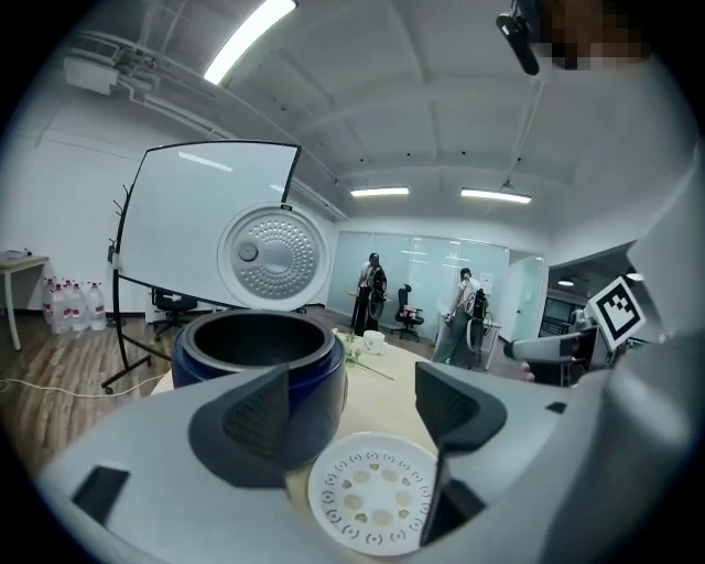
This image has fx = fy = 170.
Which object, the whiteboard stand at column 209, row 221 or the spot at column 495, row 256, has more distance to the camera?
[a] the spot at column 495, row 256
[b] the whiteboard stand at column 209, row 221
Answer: a
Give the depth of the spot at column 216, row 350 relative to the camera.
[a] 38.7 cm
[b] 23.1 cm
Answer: b
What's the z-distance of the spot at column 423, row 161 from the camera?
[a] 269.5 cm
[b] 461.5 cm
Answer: a
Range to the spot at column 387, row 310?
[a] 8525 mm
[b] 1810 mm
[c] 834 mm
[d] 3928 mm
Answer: d
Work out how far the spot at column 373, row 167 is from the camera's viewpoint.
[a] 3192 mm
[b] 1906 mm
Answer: a
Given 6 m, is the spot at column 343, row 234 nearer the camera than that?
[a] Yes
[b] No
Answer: a
